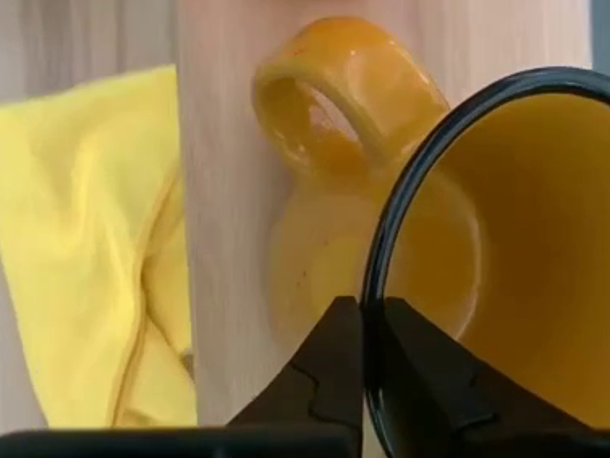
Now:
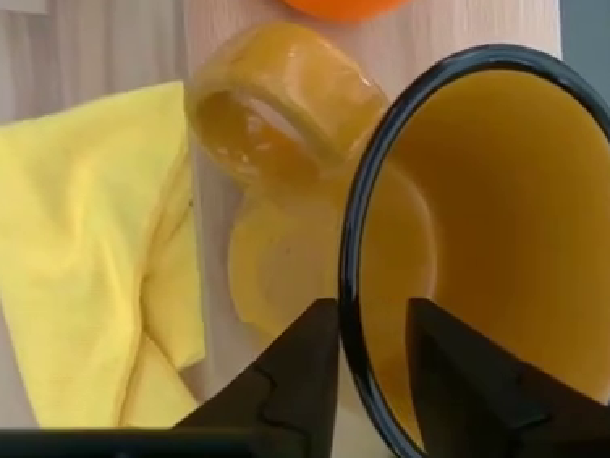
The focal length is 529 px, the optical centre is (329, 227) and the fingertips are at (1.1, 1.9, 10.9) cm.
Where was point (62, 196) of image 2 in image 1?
[67, 175]
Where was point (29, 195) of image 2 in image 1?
[36, 172]
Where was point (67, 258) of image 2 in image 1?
[71, 237]
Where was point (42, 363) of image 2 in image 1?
[46, 346]
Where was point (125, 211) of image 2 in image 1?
[129, 192]
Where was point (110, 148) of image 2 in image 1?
[115, 128]
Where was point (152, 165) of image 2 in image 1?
[157, 147]
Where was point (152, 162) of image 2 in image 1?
[157, 144]
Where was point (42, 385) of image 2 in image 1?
[45, 368]
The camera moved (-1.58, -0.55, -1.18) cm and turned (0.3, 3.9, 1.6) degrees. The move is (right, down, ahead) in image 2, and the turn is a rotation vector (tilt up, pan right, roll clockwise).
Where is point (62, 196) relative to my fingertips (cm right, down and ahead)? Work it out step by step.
Same point in image 1: (67, 175)
Lens distortion: small
Without the rotation = (67, 175) rotated by (-0.3, -3.9, -1.6) degrees = (19, 184)
Shift in x = 19 - 62 = -43 px
Pixels from centre = 19 - 329 = -310 px
Depth = (focal length * move right - pixels from centre * move ahead) / shift = (529 * (-1.58) - (-310) * (-1.18)) / (-43) = (-835.82 - 365.8) / (-43) = -1201.62 / (-43) = 27.9 cm
Right of the camera = (x - centre x) * depth / focal length = (62 - 329) * 27.9 / 529 = -14.1 cm
Down from the camera = (y - centre y) * depth / focal length = (196 - 227) * 27.9 / 529 = -1.6 cm
Offset = (right, down, depth) - fingertips = (-14.1, -1.6, 27.9) - (1.1, 1.9, 10.9) = (-15.2, -3.5, 17.0) cm
Between the fingers? no
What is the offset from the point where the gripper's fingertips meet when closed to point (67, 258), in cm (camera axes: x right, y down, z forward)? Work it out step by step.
Same point in image 1: (71, 237)
Lens distortion: small
Without the rotation = (71, 237) rotated by (-0.3, -3.9, -1.6) degrees = (25, 248)
Shift in x = 25 - 67 = -42 px
Pixels from centre = 25 - 329 = -304 px
Depth = (focal length * move right - pixels from centre * move ahead) / shift = (529 * (-1.58) - (-304) * (-1.18)) / (-42) = (-835.82 - 358.72) / (-42) = -1194.54 / (-42) = 28.4 cm
Right of the camera = (x - centre x) * depth / focal length = (67 - 329) * 28.4 / 529 = -14.1 cm
Down from the camera = (y - centre y) * depth / focal length = (258 - 227) * 28.4 / 529 = 1.7 cm
Offset = (right, down, depth) - fingertips = (-14.1, 1.7, 28.4) - (1.1, 1.9, 10.9) = (-15.2, -0.2, 17.5) cm
Between the fingers? no
